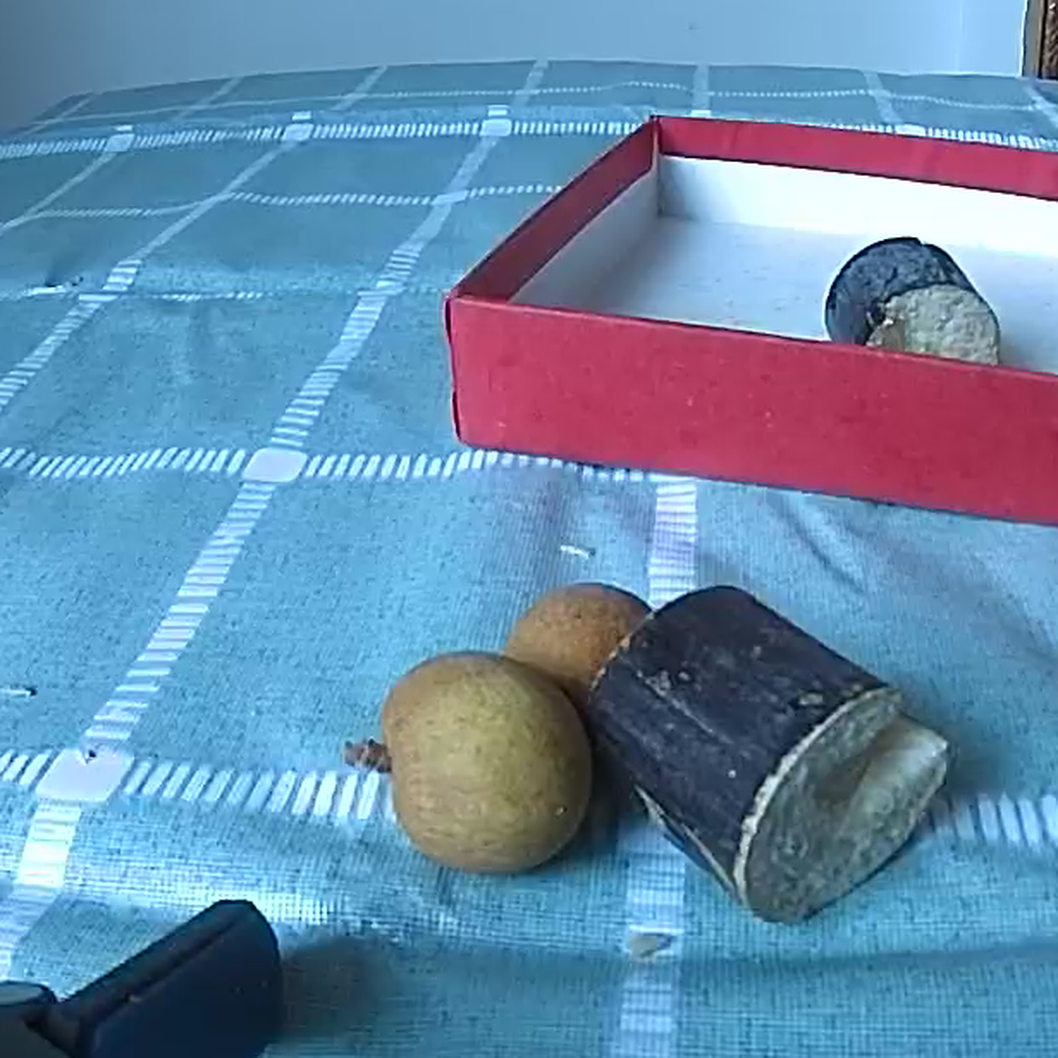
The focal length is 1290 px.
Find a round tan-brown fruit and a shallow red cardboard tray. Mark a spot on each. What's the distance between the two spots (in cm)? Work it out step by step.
Round tan-brown fruit: pixel (485, 740), depth ≈ 16.1 cm
Shallow red cardboard tray: pixel (563, 369), depth ≈ 25.6 cm
Difference across the image ≈ 6.5 cm
Depth difference = 25.6 - 16.1 = 9.5 cm
Distance = √(difference across the image² + depth difference²) = √(6.5² + 9.5²) = 11.5 cm
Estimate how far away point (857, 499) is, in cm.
26.3
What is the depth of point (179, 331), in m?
0.335
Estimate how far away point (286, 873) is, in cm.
16.9
